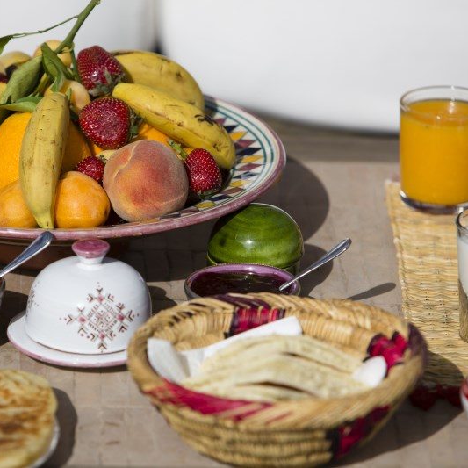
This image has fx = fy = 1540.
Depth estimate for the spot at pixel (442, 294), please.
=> 1.46 metres
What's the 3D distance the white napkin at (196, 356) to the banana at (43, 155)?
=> 0.28 metres
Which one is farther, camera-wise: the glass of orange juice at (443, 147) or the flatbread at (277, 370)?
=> the glass of orange juice
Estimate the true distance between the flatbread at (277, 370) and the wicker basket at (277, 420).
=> 0.06 metres
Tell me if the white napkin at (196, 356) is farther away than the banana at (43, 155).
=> no
